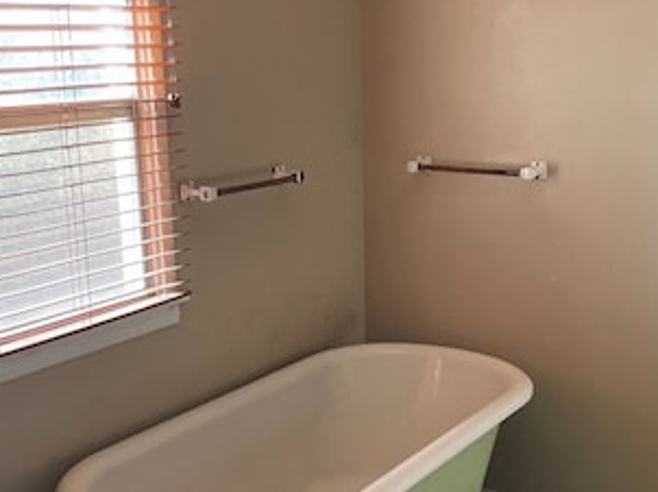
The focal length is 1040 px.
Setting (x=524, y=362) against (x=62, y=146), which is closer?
(x=62, y=146)

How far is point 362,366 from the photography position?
3.40 m

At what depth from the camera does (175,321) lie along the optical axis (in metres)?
2.86

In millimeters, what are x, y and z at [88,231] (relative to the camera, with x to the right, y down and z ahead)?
(-596, -33, 2596)

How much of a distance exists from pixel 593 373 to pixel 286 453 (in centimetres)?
100

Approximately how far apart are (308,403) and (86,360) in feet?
2.91

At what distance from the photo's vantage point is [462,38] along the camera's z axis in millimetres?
3323

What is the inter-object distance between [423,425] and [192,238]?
3.34ft

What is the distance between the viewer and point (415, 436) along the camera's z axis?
3.36 m

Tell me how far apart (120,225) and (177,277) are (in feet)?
0.78

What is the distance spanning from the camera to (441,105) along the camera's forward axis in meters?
3.41

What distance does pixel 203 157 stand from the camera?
2.92 m

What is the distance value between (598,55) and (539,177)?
0.40 m

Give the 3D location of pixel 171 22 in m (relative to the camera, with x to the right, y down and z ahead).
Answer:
(-0.41, -0.58, 2.77)

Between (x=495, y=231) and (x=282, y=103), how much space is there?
2.64 ft

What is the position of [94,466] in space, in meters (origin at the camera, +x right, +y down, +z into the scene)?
(-0.56, 0.53, 2.46)

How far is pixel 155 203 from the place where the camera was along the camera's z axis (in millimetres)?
2768

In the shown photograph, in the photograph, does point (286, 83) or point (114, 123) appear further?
point (286, 83)

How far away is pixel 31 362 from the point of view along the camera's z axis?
2.43 metres

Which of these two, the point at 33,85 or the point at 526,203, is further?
the point at 526,203

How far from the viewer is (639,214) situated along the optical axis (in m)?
3.09
